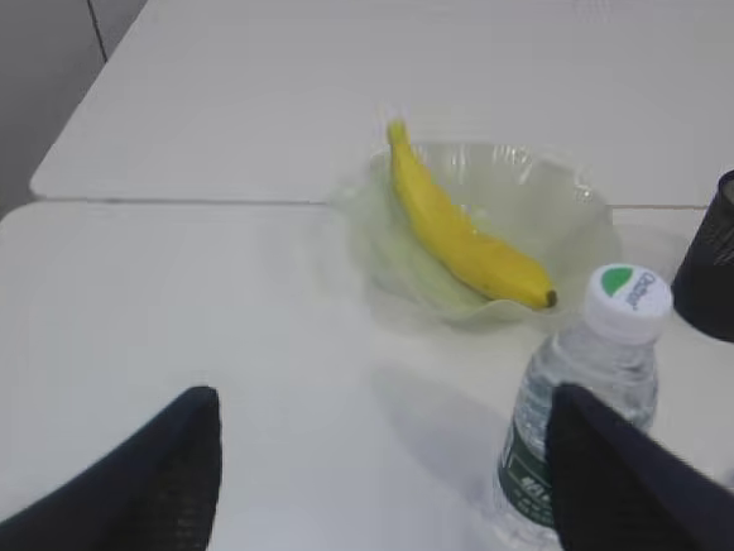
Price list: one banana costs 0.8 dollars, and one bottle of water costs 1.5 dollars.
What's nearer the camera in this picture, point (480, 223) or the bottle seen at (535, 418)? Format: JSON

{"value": "bottle seen at (535, 418)"}

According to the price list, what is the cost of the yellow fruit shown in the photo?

The yellow fruit costs 0.8 dollars.

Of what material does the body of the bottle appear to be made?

Clear plastic

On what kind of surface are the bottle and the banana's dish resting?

A smooth white tabletop

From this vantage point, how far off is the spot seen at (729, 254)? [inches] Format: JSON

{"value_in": 16.9}

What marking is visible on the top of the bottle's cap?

A green shape and lettering

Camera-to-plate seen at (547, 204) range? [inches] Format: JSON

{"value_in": 20.9}

